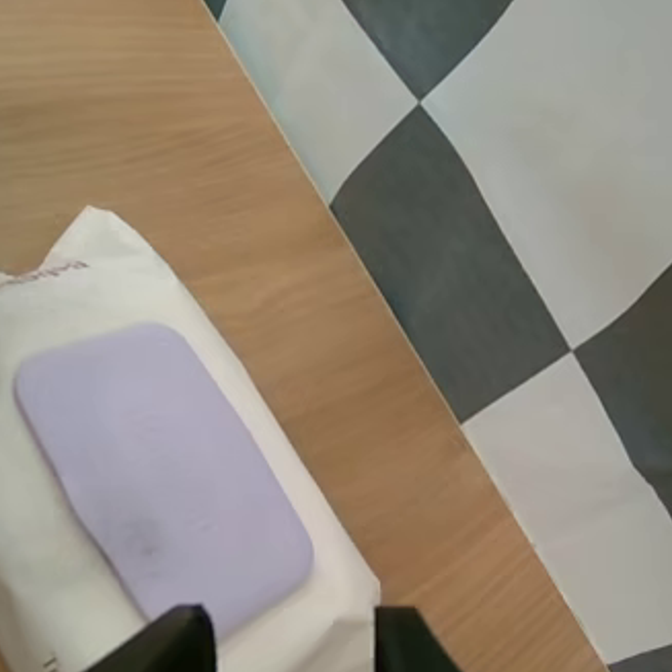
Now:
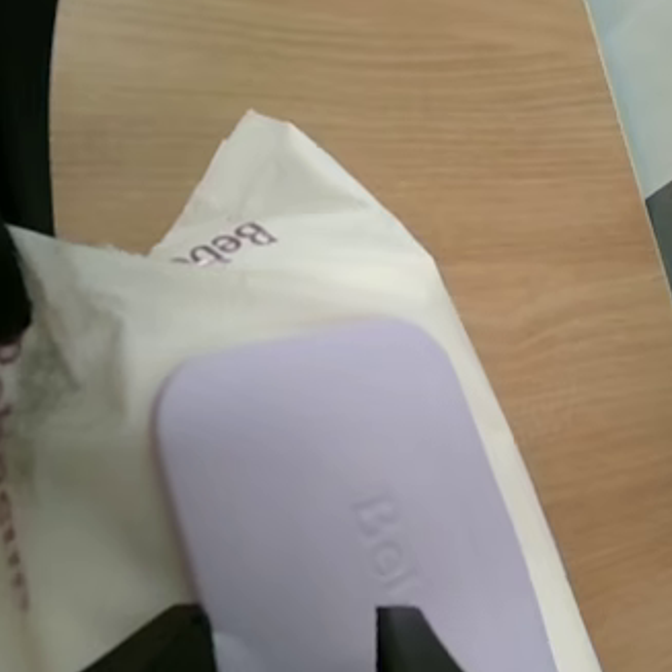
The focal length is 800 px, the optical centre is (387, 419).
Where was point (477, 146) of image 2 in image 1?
[198, 198]
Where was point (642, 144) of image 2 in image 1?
[317, 170]
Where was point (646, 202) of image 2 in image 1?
[329, 207]
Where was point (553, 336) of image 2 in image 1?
[282, 307]
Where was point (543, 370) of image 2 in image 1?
[281, 330]
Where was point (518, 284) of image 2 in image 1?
[250, 279]
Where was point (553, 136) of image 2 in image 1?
[251, 179]
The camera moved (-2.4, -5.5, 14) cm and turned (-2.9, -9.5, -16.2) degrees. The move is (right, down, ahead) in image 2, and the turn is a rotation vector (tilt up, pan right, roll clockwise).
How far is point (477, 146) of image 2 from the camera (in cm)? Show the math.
Same point in image 1: (198, 198)
Lens distortion: small
Corrected for the turn = (198, 198) rotated by (2.9, 9.5, 16.2) degrees = (404, 133)
Disparity in x = 404 - 477 = -73 px
Pixels from centre = 404 - 387 = 17 px
Depth = (focal length × move right - pixels from centre × move ahead) / disparity = (800 × (-2.4) - 17 × 14) / (-73) = (-1920 - 238) / (-73) = -2158 / (-73) = 29.6 cm
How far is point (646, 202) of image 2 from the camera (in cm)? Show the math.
Same point in image 1: (329, 207)
Lens distortion: small
Corrected for the turn = (329, 207) rotated by (2.9, 9.5, 16.2) degrees = (529, 173)
Disparity in x = 529 - 646 = -117 px
Pixels from centre = 529 - 387 = 142 px
Depth = (focal length × move right - pixels from centre × move ahead) / disparity = (800 × (-2.4) - 142 × 14) / (-117) = (-1920 - 1988) / (-117) = -3908 / (-117) = 33.4 cm
